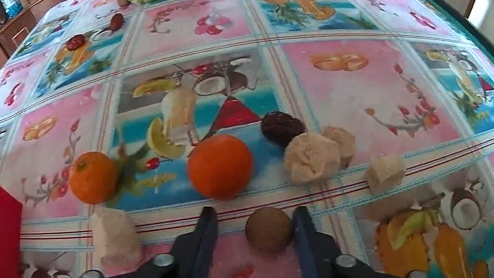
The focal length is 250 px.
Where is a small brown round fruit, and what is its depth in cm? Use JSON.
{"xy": [268, 235], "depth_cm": 10.6}
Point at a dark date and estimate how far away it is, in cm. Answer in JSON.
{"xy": [281, 127], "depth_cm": 14.0}
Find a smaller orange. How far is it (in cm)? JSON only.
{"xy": [93, 177], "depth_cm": 11.8}
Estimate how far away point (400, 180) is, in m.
0.12
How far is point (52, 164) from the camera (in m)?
0.15
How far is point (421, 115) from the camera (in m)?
0.16
